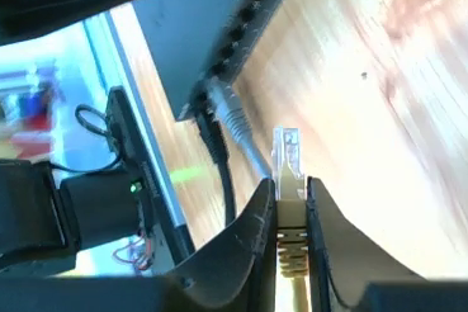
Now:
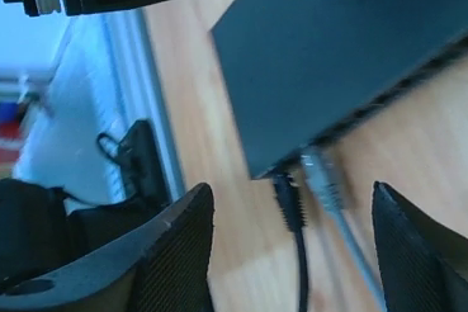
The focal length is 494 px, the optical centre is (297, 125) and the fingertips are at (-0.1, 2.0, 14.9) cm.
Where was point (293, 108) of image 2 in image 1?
[187, 43]
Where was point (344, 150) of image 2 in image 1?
[248, 78]
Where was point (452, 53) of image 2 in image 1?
out of view
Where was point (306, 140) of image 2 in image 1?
[201, 70]
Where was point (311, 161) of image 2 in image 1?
[215, 91]
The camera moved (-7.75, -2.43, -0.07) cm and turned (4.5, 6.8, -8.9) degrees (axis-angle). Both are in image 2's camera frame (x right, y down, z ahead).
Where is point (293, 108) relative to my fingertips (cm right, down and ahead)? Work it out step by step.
Same point in image 1: (187, 43)
Lens distortion: small
With the camera's turn undone = (187, 43) rotated by (-4.5, -6.8, 8.9) degrees = (137, 59)
Parallax in x = 137 − 293 = -156 px
Pixels from centre = 137 − 297 = -160 px
Depth = (focal length × move right − pixels from centre × move ahead) ÷ parallax = (494 × (-7.75) − (-160) × (-0.07)) ÷ (-156) = (-3828.5 − 11.2) ÷ (-156) = -3839.7 ÷ (-156) = 24.6 cm
Right of the camera = (x − centre x) × depth ÷ focal length = (293 − 297) × 24.6 ÷ 494 = -0.2 cm
Down from the camera = (y − centre y) × depth ÷ focal length = (108 − 125) × 24.6 ÷ 494 = -0.8 cm
Offset = (right, down, depth) − fingertips = (-0.2, -0.8, 24.6) − (-0.1, 2.0, 14.9) = (-0.1, -2.8, 9.7) cm
Between the fingers? no
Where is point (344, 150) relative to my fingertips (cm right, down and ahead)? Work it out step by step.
Same point in image 1: (248, 78)
Lens distortion: small
With the camera's turn undone = (248, 78) rotated by (-4.5, -6.8, 8.9) degrees = (193, 105)
Parallax in x = 193 − 344 = -151 px
Pixels from centre = 193 − 297 = -104 px
Depth = (focal length × move right − pixels from centre × move ahead) ÷ parallax = (494 × (-7.75) − (-104) × (-0.07)) ÷ (-151) = (-3828.5 − 7.28) ÷ (-151) = -3835.78 ÷ (-151) = 25.4 cm
Right of the camera = (x − centre x) × depth ÷ focal length = (344 − 297) × 25.4 ÷ 494 = 2.4 cm
Down from the camera = (y − centre y) × depth ÷ focal length = (150 − 125) × 25.4 ÷ 494 = 1.3 cm
Offset = (right, down, depth) − fingertips = (2.4, 1.3, 25.4) − (-0.1, 2.0, 14.9) = (2.5, -0.7, 10.5) cm
Between the fingers? no
